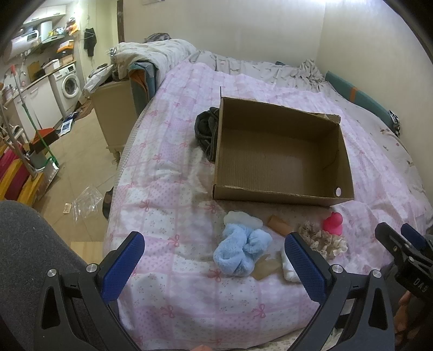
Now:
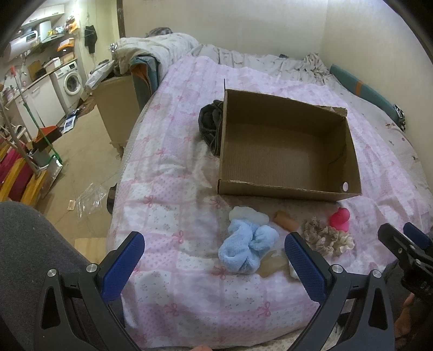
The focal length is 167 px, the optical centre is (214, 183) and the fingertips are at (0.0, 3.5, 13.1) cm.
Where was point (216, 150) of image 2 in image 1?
[211, 156]
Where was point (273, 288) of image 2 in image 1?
[267, 290]
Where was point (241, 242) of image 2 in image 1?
[236, 245]
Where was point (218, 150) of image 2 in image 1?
[214, 156]
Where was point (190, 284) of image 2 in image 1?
[186, 287]
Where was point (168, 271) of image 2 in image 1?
[164, 274]
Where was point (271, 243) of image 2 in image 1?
[265, 247]
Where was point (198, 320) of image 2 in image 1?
[194, 321]
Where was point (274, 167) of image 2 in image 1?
[268, 172]
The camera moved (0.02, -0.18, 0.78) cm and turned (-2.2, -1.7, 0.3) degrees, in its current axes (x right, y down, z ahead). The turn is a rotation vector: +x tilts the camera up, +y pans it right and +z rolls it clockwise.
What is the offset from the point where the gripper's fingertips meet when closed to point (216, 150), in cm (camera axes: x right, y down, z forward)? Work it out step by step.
Match in image 1: (211, 156)
Lens distortion: small
Without the rotation = (211, 156) rotated by (2.2, 1.7, -0.3) degrees = (216, 149)
Disparity in y = 149 - 150 = -1 px, too small to triangulate
Estimated depth ≈ 37.1 cm
Right of the camera = (x - centre x) · depth / focal length = (216 - 214) · 37.1 / 167 = 0.4 cm
Down from the camera = (y - centre y) · depth / focal length = (150 - 183) · 37.1 / 167 = -7.3 cm
From the fingertips = (right, down, depth) - fingertips = (0.4, -7.3, 37.1) - (0.0, 3.5, 13.1) = (0.4, -10.8, 24.0) cm
Between the fingers? no
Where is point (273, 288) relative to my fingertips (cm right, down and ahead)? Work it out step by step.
Match in image 1: (267, 290)
Lens distortion: too large to triangulate
Estimated depth ≈ 19.6 cm
Right of the camera ≈ 8.6 cm
Down from the camera ≈ 15.3 cm
From the fingertips = (right, down, depth) - fingertips = (8.6, 15.3, 19.6) - (0.0, 3.5, 13.1) = (8.6, 11.8, 6.5) cm
Between the fingers? no
